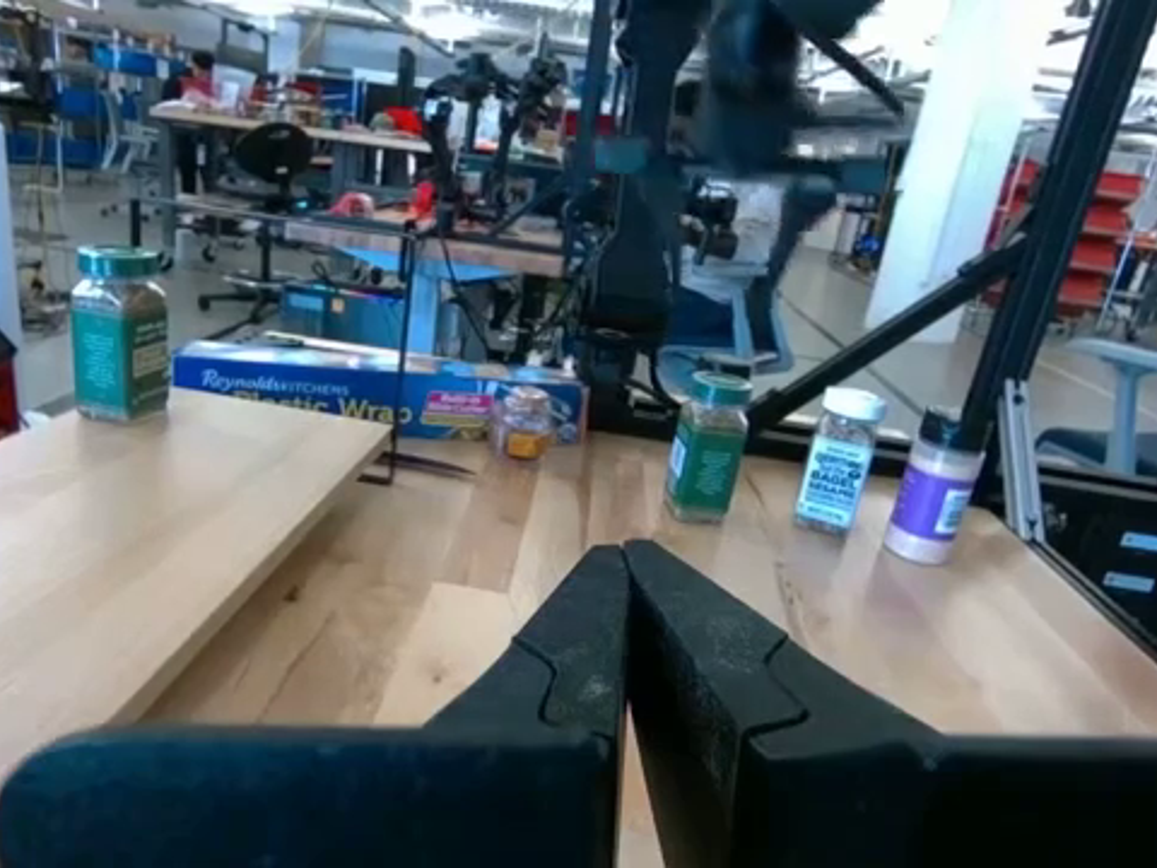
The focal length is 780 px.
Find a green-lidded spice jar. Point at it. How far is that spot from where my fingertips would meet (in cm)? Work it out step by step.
Where the fingertips would meet: pixel (615, 578), depth ≈ 11.0 cm
Green-lidded spice jar: pixel (116, 297), depth ≈ 46.6 cm
Forward = object depth − fingertip depth = 46.6 − 11.0 = 35.6 cm
Right of the fingertips ≈ -26.6 cm
Down from the fingertips ≈ -10.6 cm
Distance = √(forward² + right² + down²) = √(35.6² + (-26.6)² + (-10.6)²) = 45.7 cm
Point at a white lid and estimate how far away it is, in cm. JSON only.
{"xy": [852, 401], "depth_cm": 57.9}
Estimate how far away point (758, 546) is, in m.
0.564
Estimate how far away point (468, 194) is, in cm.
245.8
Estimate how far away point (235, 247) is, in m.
4.024
